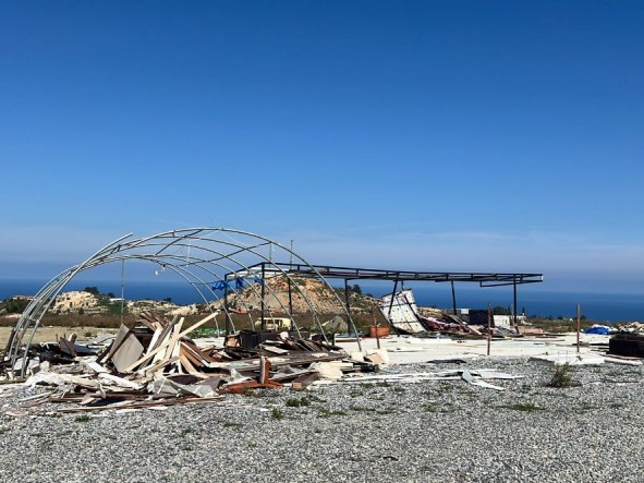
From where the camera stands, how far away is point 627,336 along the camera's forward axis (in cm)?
2419

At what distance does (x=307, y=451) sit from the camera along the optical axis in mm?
9434

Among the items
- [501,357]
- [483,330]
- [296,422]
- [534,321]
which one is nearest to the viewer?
[296,422]

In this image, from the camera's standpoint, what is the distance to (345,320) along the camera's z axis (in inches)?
1510

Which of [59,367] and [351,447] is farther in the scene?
[59,367]

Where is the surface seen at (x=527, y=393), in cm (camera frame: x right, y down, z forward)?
(460, 339, 1534)

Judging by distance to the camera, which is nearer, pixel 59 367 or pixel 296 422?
pixel 296 422

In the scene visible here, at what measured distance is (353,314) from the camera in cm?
4854

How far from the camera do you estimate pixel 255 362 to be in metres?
18.6

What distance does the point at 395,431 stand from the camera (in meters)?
10.9

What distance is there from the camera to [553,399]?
47.4 ft

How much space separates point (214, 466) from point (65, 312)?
5754 cm

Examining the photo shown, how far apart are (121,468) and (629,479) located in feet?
20.2

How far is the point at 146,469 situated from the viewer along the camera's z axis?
27.7ft

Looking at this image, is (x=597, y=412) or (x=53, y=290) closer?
(x=597, y=412)

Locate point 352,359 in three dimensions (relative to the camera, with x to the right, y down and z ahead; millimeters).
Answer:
(853, 3294, 19197)

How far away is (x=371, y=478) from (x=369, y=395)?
661 centimetres

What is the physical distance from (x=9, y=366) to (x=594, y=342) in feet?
74.9

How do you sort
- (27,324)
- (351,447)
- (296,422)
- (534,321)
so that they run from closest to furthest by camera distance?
(351,447) < (296,422) < (27,324) < (534,321)

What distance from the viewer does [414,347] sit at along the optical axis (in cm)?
2763

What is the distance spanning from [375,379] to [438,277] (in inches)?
769

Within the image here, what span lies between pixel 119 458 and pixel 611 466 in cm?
636

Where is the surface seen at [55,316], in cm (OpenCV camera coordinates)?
(-1798, 507, 4627)
